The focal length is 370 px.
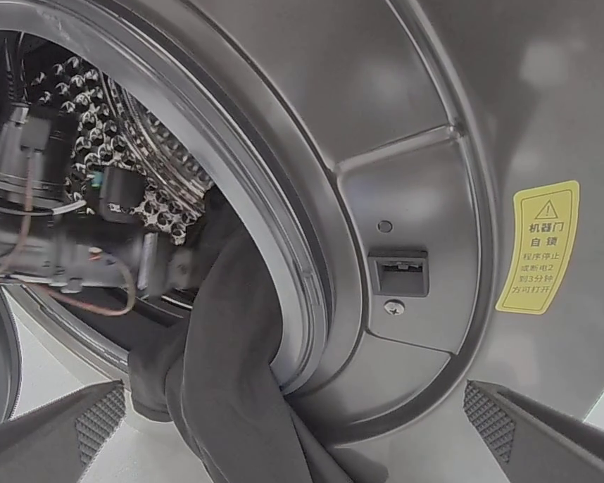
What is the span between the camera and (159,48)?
0.348ft

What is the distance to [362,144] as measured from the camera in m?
0.110

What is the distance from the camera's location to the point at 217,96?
11.4 centimetres

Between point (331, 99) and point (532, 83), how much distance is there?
0.055 meters

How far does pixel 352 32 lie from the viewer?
0.281 ft

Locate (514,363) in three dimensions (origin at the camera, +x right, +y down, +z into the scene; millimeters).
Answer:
(94, 55, 147)

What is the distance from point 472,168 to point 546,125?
2.4 cm

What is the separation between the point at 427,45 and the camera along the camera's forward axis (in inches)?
3.15

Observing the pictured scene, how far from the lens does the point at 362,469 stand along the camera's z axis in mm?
308

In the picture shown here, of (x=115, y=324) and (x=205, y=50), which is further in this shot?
(x=115, y=324)

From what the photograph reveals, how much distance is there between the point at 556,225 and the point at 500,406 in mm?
56

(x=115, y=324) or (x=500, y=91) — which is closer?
(x=500, y=91)

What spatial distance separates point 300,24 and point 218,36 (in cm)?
2.8

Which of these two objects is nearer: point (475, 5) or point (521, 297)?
point (475, 5)

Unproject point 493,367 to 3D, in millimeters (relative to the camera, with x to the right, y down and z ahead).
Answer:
(86, 58, 153)

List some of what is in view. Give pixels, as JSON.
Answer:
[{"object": "garment", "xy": [241, 420]}]

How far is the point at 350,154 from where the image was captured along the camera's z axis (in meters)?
0.114

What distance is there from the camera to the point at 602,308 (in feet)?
0.369
